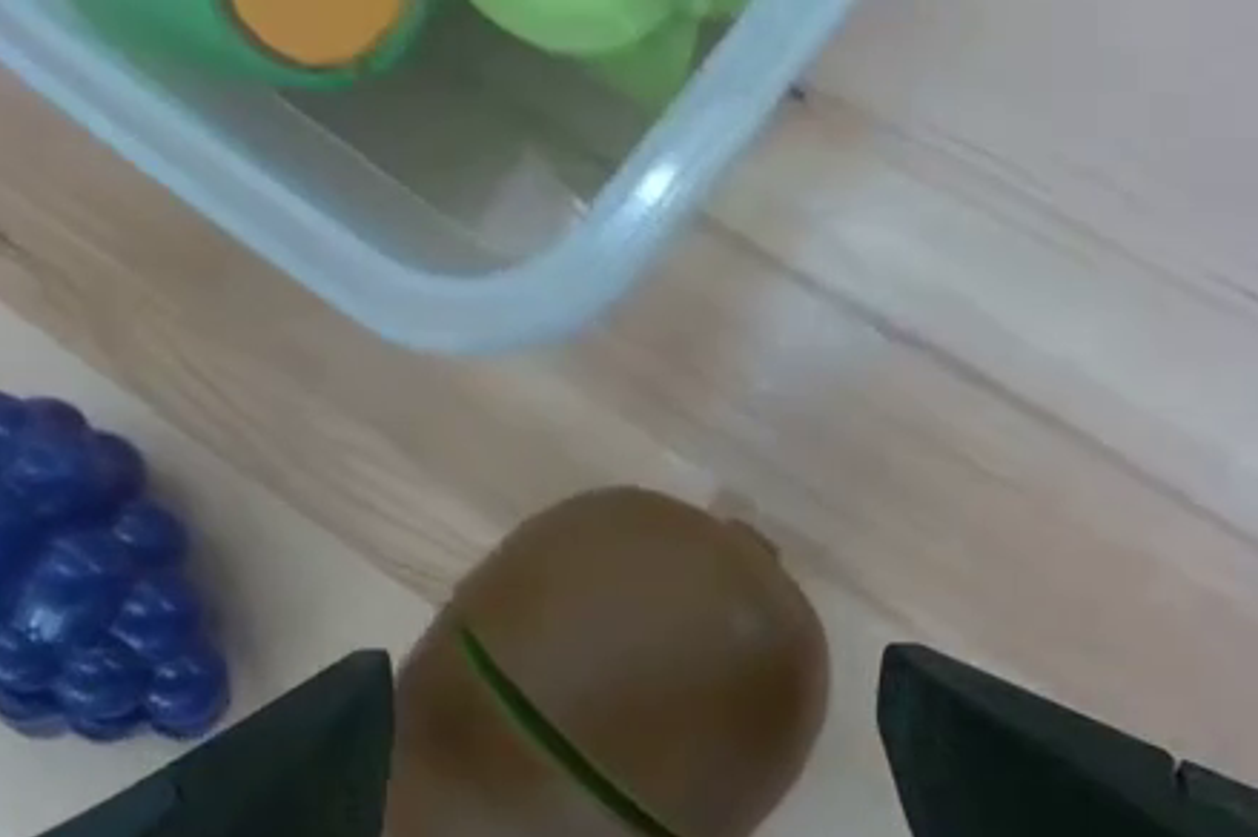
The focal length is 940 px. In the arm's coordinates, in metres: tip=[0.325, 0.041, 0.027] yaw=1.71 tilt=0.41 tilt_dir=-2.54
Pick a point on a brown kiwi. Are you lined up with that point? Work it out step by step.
Brown kiwi: pixel (620, 729)
Spot straight below the gripper: (640, 681)
Gap right in the image ~ -0.002 m
Gap up in the image ~ -0.006 m
Image right, in the arm's axes = (cos(yaw), sin(yaw)) = (cos(1.71), sin(1.71)) = (-0.139, 0.990)
Image up, in the arm's axes = (-sin(yaw), cos(yaw)) = (-0.990, -0.139)
Move = gap right * image right + gap up * image up = -0.002 * (-0.139, 0.990) + (-0.006) * (-0.990, -0.139) = (0.006, -0.001) m
Target = tip + move = (0.325, 0.041) + (0.006, -0.001) = (0.331, 0.040) m
Distance to move = sqrt(0.006**2 + (-0.001)**2) = 0.006 m
Lined up (within 0.02 m)? 0.006 < 0.02, so yes
